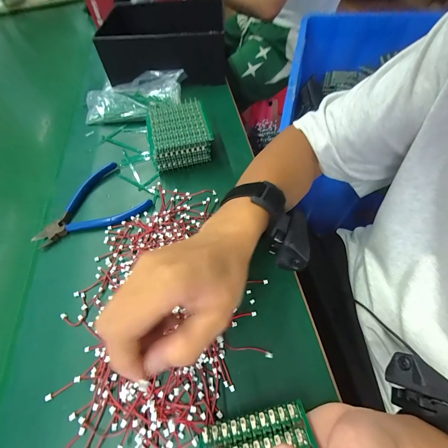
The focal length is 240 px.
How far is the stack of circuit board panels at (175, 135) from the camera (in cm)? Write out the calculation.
Edges: (168, 103), (184, 167)
Real span parallel to the image plane ≈ 10.1 cm
Span in pixels = √((184 − 168)² + (167 − 103)²) = 66 px
Distance from the camera = focal length × real span / span in pixels = 240 × 10.1 / 66 = 36.7 cm
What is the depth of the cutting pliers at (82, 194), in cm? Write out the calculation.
Edges: (33, 241), (115, 162)
Real span parallel to the image plane ≈ 15.4 cm
Span in pixels = √((115 − 33)² + (241 − 162)²) = 114 px
Distance from the camera = focal length × real span / span in pixels = 240 × 15.4 / 114 = 32.4 cm
